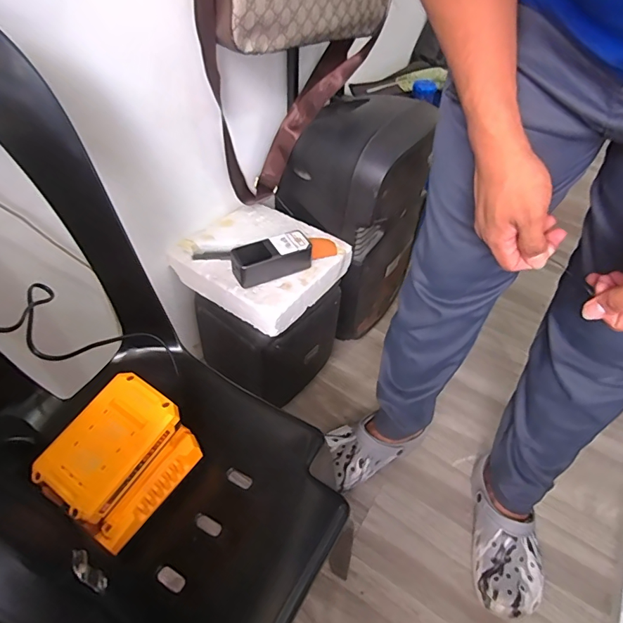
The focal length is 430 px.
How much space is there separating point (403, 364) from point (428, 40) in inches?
38.73

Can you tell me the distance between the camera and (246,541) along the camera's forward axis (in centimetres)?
40.8

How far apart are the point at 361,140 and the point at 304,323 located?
0.330m

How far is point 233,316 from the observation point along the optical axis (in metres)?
0.736

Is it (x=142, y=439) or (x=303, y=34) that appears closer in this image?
(x=142, y=439)

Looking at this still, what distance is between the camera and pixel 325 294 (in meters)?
0.802

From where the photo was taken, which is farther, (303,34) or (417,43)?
(417,43)

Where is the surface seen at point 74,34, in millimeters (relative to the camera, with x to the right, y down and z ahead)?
(-262, -307, 476)

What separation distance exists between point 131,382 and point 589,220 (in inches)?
21.08

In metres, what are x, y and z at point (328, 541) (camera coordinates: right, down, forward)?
(0.016, 0.210, 0.392)

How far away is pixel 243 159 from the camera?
0.811m

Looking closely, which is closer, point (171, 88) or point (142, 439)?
point (142, 439)

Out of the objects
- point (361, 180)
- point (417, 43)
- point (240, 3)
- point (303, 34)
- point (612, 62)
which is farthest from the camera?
point (417, 43)

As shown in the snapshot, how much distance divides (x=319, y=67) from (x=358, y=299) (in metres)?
0.453

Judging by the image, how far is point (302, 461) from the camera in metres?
0.447

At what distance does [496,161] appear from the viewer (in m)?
0.391

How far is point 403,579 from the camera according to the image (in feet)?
2.407

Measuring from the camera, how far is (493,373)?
1034 mm

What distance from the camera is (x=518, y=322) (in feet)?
3.518

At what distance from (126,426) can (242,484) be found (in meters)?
0.133

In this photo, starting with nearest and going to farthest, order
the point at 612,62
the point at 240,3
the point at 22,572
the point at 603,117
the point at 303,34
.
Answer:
the point at 22,572 → the point at 612,62 → the point at 603,117 → the point at 240,3 → the point at 303,34

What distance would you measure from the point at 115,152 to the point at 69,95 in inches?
3.85

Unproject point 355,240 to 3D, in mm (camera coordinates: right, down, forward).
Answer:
(82, -132, 803)
